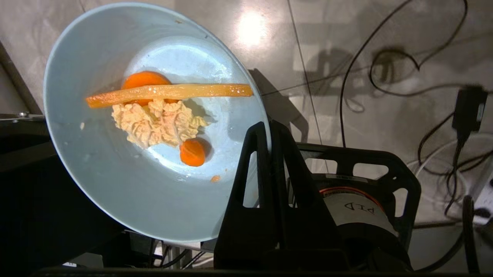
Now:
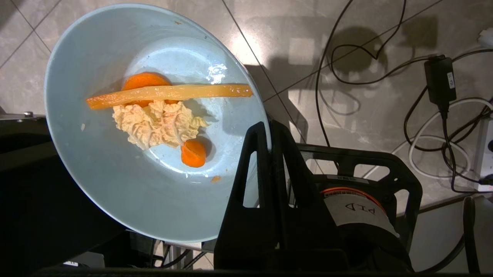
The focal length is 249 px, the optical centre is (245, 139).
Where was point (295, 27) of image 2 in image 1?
[348, 21]
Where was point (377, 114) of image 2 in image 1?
[399, 128]
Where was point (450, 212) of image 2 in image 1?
[436, 234]
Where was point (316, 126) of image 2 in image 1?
[337, 126]
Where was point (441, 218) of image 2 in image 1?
[426, 238]
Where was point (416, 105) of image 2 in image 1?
[437, 128]
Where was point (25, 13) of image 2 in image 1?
out of view
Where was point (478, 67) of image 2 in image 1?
out of view
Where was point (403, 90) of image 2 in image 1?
[430, 111]
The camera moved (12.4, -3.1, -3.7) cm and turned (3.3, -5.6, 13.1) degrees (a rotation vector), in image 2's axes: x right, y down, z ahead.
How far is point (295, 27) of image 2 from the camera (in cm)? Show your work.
Same point in image 1: (348, 21)
Lens distortion: small
Corrected for the turn = (348, 21) rotated by (-3.3, 5.6, -13.1) degrees = (345, 11)
Shift in x = 345 − 295 = 50 px
Pixels from centre = 345 − 245 = 100 px
Depth = (focal length × move right − pixels from centre × move ahead) / shift = (249 × 12.4 − 100 × (-3.7)) / 50 = (3087.6 − (-370)) / 50 = 3457.6 / 50 = 69.2 cm
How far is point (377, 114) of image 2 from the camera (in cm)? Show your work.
Same point in image 1: (399, 128)
Lens distortion: small
Corrected for the turn = (399, 128) rotated by (-3.3, 5.6, -13.1) degrees = (428, 102)
Shift in x = 428 − 377 = 51 px
Pixels from centre = 428 − 245 = 183 px
Depth = (focal length × move right − pixels from centre × move ahead) / shift = (249 × 12.4 − 183 × (-3.7)) / 51 = (3087.6 − (-677.1)) / 51 = 3764.7 / 51 = 73.8 cm
